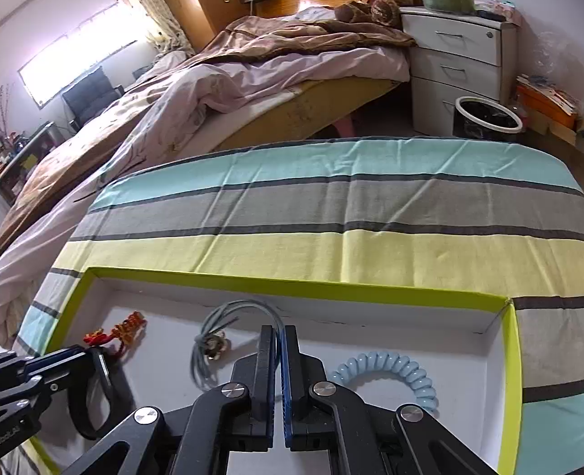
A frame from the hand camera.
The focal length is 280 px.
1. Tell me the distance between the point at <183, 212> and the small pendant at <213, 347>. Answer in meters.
0.144 meters
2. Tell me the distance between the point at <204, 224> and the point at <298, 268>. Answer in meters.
0.095 meters
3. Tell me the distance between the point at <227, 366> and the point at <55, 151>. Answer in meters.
2.035 meters
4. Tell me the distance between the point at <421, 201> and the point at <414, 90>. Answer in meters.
1.070 meters
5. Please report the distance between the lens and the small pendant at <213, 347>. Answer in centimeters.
13.8 centimeters
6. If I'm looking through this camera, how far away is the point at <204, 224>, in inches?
8.7 inches
